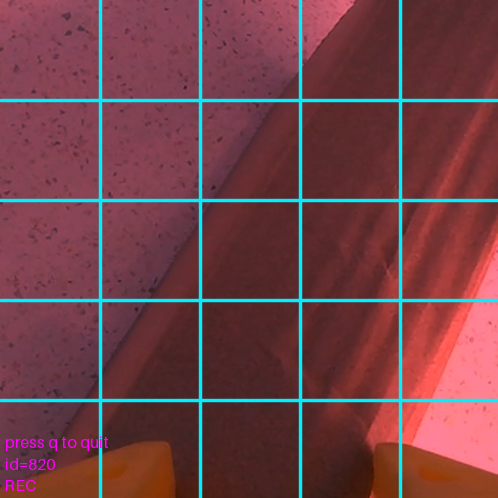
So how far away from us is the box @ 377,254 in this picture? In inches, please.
4.5 inches
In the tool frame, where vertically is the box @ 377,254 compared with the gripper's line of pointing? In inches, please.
up by 0.9 inches
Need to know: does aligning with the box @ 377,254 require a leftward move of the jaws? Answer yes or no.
no
